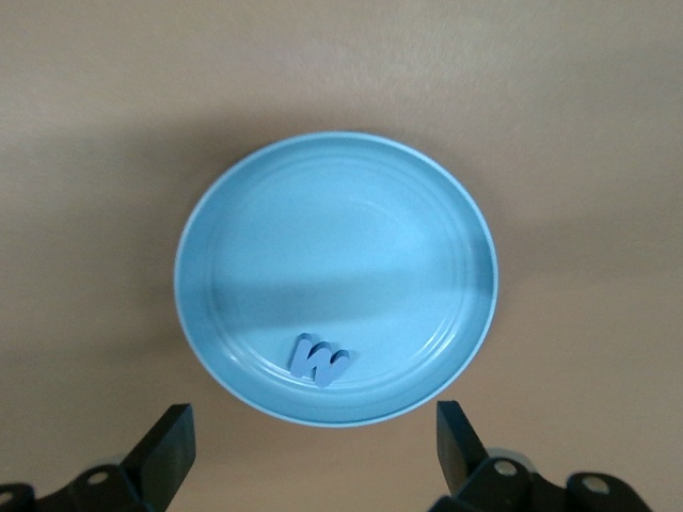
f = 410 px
the blue plate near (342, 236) offset from gripper (L/R): 11 millimetres to the right
Gripper-view vertical move to the blue plate: up
the blue plate approach depth from the gripper tips: 105 millimetres
